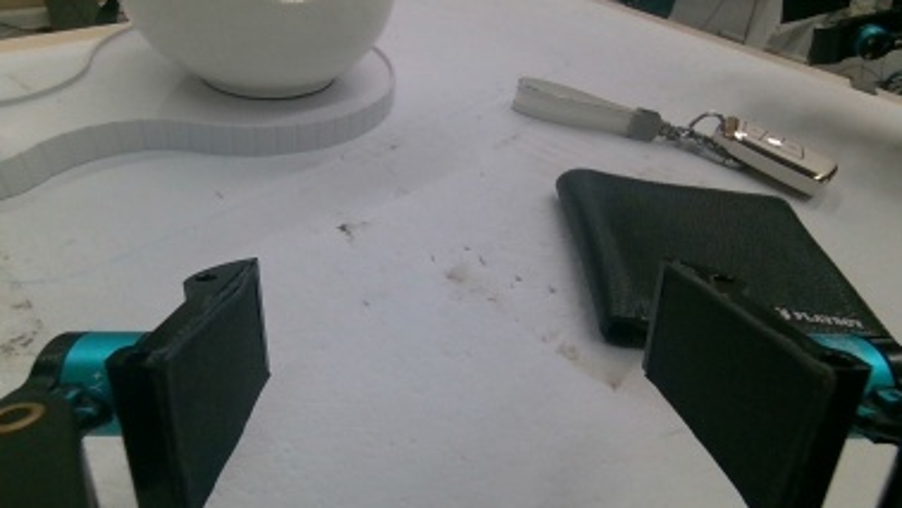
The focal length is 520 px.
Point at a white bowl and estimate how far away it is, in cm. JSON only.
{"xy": [263, 46], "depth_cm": 22.6}
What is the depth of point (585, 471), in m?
0.15
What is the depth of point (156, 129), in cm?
24.0
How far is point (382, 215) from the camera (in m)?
0.23
